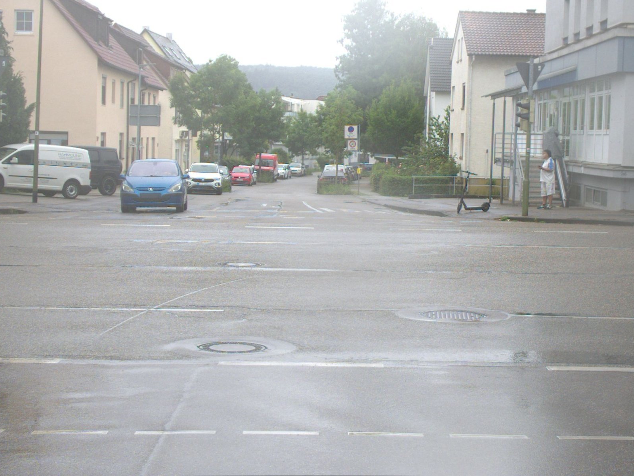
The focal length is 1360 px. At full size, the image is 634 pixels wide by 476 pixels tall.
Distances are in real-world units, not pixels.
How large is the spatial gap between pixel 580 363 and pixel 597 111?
3109cm

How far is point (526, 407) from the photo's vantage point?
1048 cm

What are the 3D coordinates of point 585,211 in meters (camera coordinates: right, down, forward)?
(7.29, -0.72, 36.96)

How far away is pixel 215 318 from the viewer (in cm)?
1533

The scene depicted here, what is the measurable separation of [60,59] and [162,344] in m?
54.0

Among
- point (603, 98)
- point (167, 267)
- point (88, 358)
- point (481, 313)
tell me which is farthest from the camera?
point (603, 98)

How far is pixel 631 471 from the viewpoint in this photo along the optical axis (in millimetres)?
8117

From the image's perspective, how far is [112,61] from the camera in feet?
217

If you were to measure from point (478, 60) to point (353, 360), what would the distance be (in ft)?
208

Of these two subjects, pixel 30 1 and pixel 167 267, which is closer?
pixel 167 267

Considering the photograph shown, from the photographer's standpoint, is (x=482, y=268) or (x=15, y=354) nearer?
(x=15, y=354)

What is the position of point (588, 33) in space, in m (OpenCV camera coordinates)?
(8.85, -6.64, 44.43)

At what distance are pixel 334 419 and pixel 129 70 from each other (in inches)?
2534

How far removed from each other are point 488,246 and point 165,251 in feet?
19.1

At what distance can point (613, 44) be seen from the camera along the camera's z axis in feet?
130

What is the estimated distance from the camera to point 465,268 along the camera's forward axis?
2104 centimetres

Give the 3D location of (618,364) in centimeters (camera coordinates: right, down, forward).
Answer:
(285, 118, 1289)

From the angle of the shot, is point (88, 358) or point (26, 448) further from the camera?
point (88, 358)

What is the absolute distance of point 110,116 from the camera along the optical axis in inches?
2608

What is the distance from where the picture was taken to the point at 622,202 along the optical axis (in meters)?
39.1

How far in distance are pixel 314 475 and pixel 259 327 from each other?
23.5 feet

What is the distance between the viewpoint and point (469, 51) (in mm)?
79496

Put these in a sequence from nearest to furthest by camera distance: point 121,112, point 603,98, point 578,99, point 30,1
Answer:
point 603,98 < point 578,99 < point 30,1 < point 121,112
